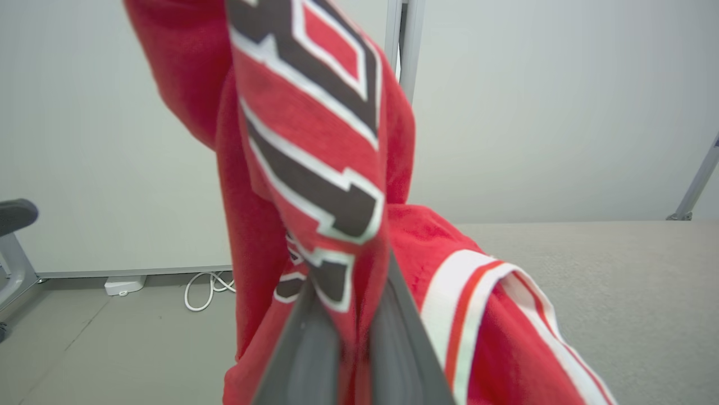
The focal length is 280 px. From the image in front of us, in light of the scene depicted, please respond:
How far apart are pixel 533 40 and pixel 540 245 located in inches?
19.83

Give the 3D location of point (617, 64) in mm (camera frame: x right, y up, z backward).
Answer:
(668, 349, -666)

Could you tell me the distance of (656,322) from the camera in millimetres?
274

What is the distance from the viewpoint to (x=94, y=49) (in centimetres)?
52.3

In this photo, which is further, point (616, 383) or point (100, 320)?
point (100, 320)

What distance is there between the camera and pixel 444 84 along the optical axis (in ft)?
2.109

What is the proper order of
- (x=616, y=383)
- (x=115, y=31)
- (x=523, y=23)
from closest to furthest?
(x=616, y=383)
(x=115, y=31)
(x=523, y=23)

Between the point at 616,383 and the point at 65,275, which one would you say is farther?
the point at 65,275

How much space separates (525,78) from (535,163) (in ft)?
0.799

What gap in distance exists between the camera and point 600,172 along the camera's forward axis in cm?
81.1

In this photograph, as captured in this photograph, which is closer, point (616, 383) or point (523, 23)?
point (616, 383)

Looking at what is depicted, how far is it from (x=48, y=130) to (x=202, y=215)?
36.6 cm

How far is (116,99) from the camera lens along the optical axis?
1.859 ft

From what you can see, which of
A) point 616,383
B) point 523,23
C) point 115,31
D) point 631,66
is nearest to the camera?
point 616,383

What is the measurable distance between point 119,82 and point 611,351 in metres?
0.889

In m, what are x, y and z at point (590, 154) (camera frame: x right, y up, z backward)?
(0.682, 0.137, -0.777)

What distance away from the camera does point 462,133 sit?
70.2 cm

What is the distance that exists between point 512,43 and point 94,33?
34.72 inches

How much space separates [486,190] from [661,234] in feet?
1.264

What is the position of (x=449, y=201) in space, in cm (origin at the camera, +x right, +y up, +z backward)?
(26.6, 0.0, -79.0)

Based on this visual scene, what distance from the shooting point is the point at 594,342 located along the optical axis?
258mm

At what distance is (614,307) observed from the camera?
294 millimetres

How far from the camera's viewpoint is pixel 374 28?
1.891ft
